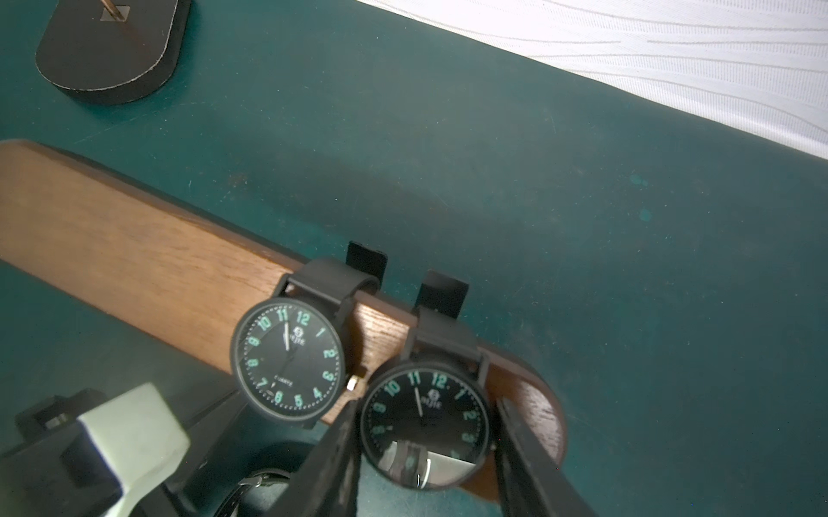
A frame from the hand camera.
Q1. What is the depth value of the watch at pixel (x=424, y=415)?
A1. 87 millimeters

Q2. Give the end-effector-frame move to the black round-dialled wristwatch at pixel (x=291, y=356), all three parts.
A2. left 44 millimeters; up 16 millimeters; forward 8 millimeters

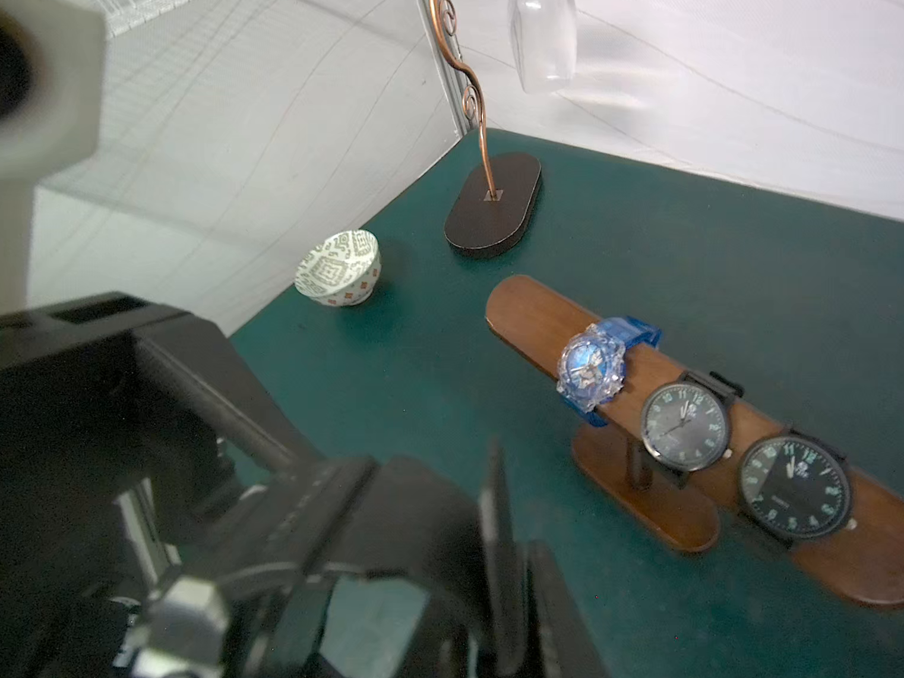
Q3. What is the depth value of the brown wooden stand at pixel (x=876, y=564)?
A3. 155 millimeters

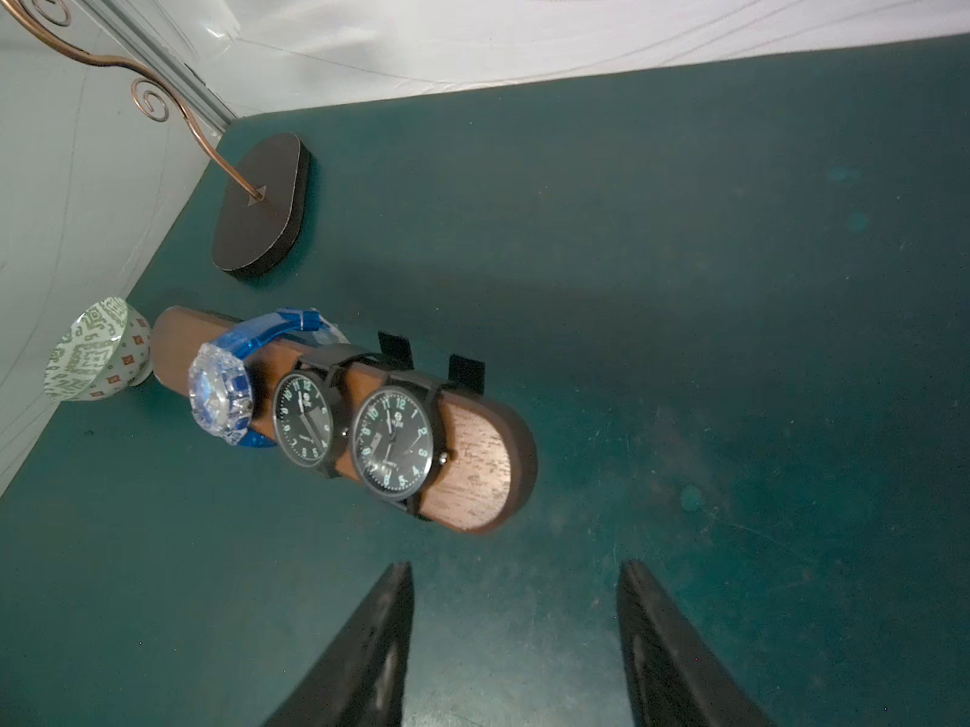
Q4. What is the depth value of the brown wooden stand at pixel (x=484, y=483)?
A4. 148 millimeters

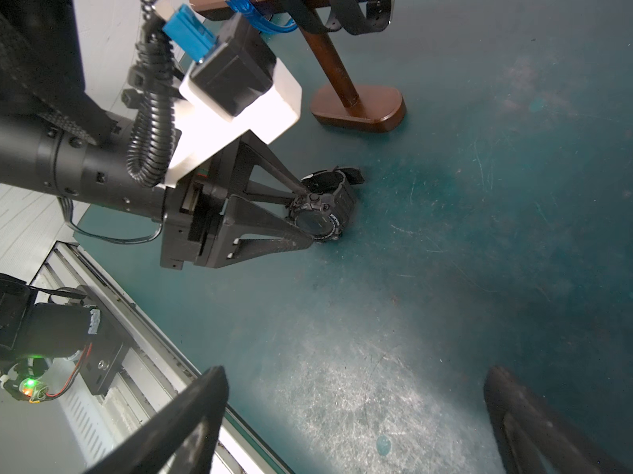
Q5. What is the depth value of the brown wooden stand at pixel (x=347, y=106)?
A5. 303 millimeters

